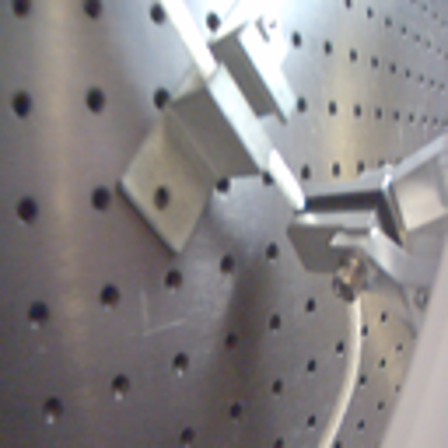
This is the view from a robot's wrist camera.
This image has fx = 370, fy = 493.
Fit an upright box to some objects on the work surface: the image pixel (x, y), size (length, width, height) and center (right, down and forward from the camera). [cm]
1. metal angle bracket: [208, 134], [4.2, 3.0, 2.9], [-0.9, -1.6, 12.3] cm

